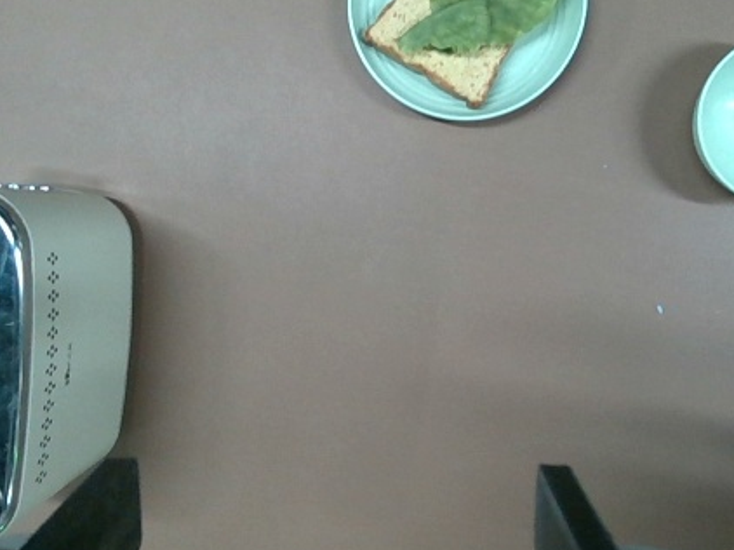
> Depth of point <684, 453> from the viewer in cm? Number only.
59.2
> Please tell me the depth of point <557, 293> as seen from the camera. I need it in cm. Number only.
59.2
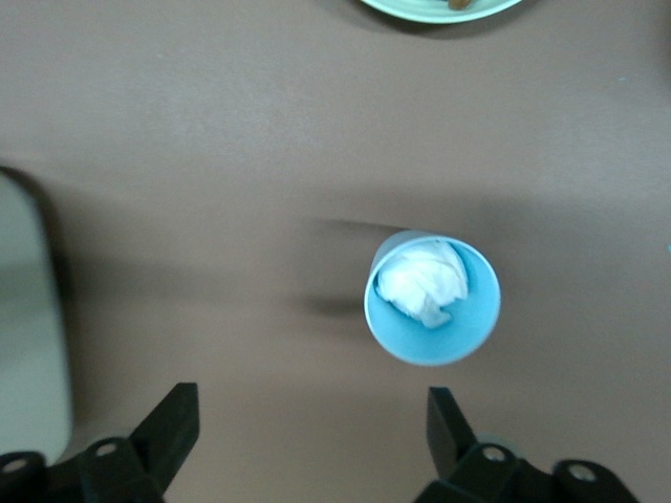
> Depth of point <263, 16> from the viewer in cm? Number only.
27.8
> Please tell me the depth of point <263, 24> as seen from the camera. I need it in cm. Number only.
27.9
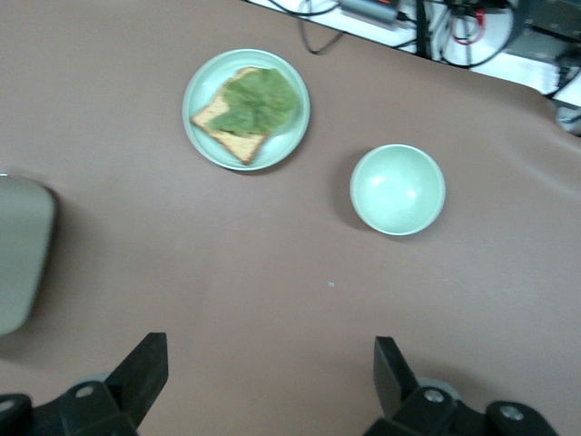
> Depth of point <274, 320> from the viewer in cm? Number only.
56.8
> Please tell me the depth of point <423, 335> as seen from the camera. I need it in cm. Number only.
56.0
